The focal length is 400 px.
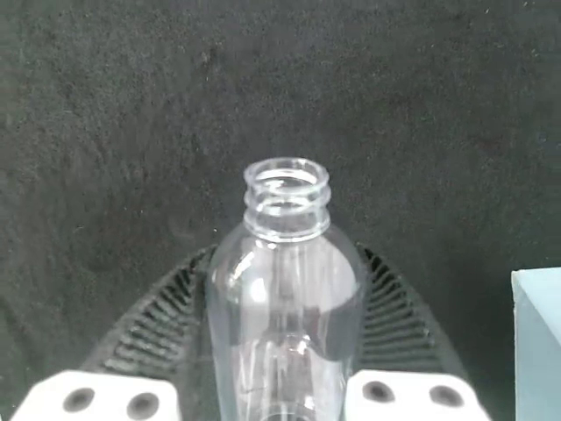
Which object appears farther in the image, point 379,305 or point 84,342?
point 84,342

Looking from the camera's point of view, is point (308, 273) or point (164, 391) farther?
point (308, 273)

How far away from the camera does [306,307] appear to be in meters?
0.103

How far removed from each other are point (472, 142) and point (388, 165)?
44 mm

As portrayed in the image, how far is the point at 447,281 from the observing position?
21.3cm

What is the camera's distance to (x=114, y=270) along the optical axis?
21.7cm

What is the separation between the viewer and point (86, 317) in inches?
8.60

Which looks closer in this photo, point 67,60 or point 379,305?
point 379,305

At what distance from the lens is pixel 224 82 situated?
0.208 metres

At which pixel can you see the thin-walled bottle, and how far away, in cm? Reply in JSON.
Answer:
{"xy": [285, 307], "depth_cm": 10.3}

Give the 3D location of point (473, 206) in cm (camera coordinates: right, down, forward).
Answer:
(10.5, 0.0, 21.0)

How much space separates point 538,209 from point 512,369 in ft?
0.287

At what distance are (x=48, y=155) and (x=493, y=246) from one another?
241 mm

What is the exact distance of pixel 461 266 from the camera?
0.213 m

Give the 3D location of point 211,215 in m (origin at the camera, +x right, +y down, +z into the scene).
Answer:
(-0.034, 0.005, 0.213)

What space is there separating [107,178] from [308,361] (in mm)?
157

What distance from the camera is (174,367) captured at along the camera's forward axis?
0.090 m

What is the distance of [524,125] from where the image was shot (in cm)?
20.7
